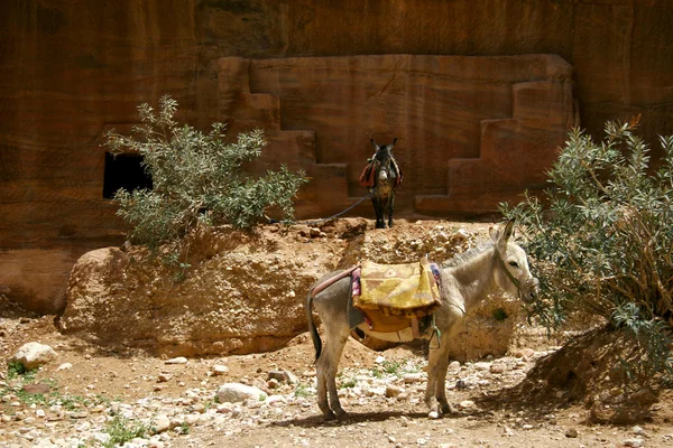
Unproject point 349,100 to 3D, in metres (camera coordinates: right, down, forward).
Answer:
(0.28, -2.70, 17.97)

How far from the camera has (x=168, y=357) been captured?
45.1 feet

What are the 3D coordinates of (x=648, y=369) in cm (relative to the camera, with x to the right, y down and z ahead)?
(313, 146, 825)

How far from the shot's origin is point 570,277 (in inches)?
360

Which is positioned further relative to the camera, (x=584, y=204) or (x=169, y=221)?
(x=169, y=221)

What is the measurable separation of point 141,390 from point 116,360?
1.38 m

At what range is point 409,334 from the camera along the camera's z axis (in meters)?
9.02

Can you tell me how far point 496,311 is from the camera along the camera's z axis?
1242cm

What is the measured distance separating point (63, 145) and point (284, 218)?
20.8 ft

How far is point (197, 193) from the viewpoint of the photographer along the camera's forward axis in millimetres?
14953

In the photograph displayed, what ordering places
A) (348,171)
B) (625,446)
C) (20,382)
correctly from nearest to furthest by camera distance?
(625,446) → (20,382) → (348,171)

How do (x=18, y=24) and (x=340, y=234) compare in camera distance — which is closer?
(x=340, y=234)

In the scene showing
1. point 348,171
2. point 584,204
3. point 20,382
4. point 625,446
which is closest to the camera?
point 625,446

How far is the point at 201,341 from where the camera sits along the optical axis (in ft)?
45.2

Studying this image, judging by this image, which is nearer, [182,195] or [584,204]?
[584,204]

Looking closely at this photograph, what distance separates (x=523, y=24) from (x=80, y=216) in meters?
10.8

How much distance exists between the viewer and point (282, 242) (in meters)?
14.2

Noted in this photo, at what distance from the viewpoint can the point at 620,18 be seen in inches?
712

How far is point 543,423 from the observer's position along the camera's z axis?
27.3 feet

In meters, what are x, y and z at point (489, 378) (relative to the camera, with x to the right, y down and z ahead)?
(2.00, 2.01, 10.74)

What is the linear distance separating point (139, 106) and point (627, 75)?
1048 cm

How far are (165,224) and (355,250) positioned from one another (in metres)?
3.48

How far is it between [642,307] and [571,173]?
1656 mm
